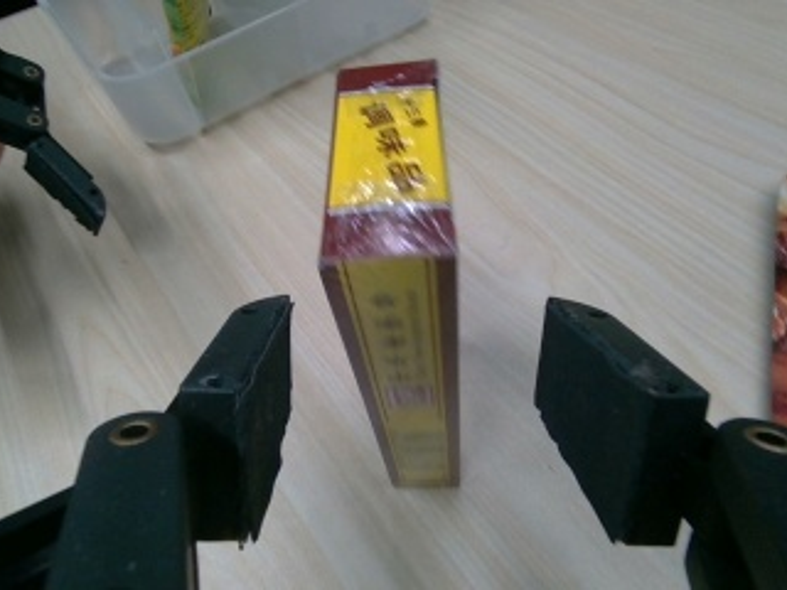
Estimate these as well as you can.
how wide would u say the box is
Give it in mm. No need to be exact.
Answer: Somewhere near 24 millimeters.
